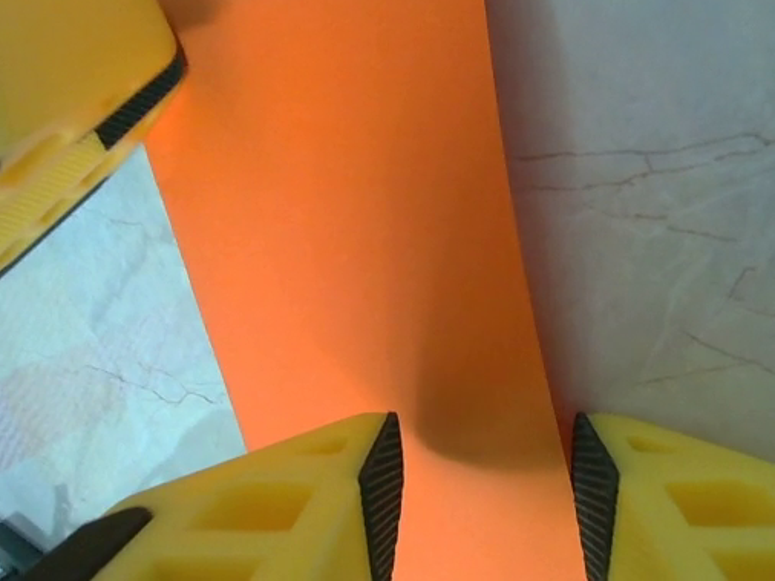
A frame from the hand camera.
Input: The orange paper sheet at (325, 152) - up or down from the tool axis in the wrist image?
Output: up
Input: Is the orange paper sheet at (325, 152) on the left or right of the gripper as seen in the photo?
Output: left
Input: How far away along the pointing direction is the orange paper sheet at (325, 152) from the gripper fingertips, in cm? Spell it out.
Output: three centimetres
